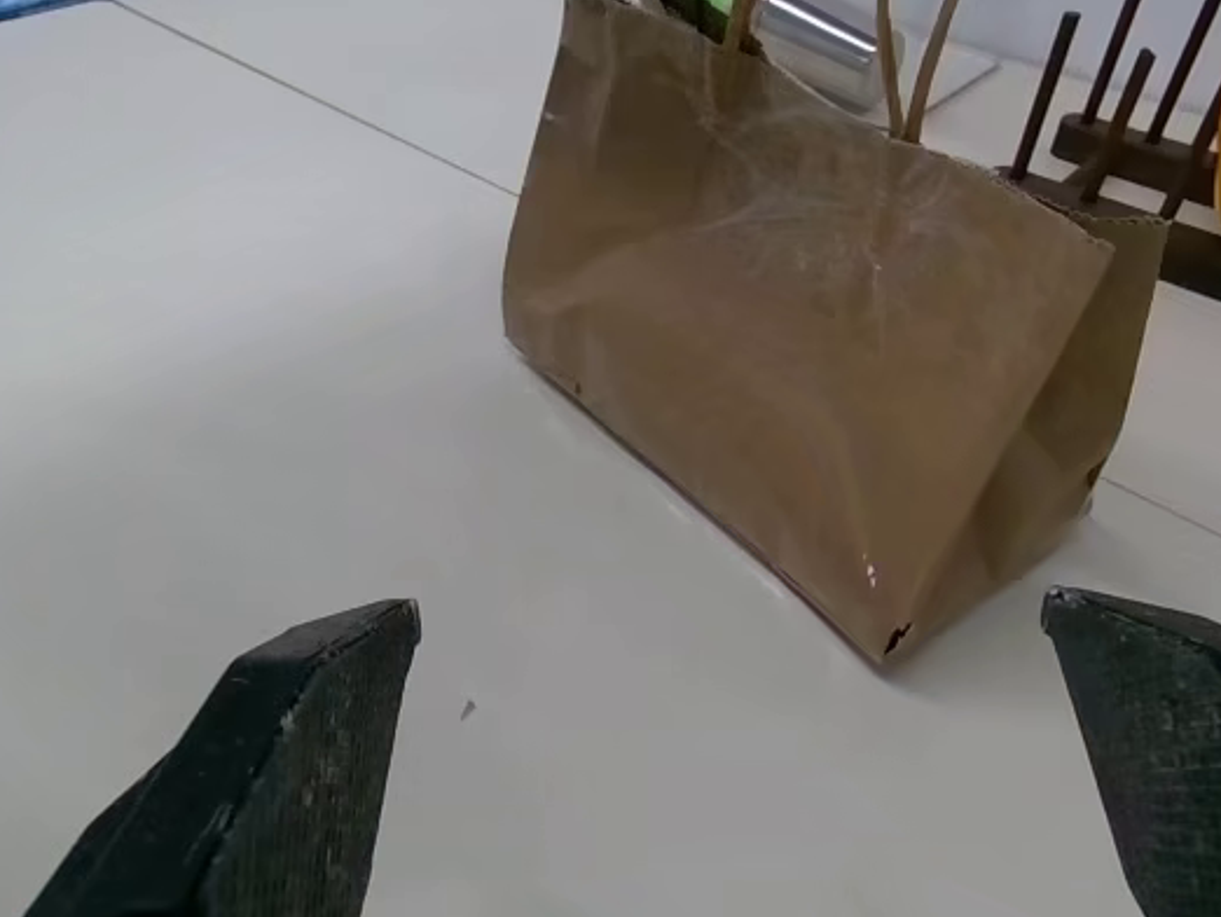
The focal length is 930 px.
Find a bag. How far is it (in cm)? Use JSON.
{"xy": [864, 349], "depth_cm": 24.8}
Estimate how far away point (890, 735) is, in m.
0.251
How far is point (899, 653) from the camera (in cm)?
26.5
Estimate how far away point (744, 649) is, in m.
0.271
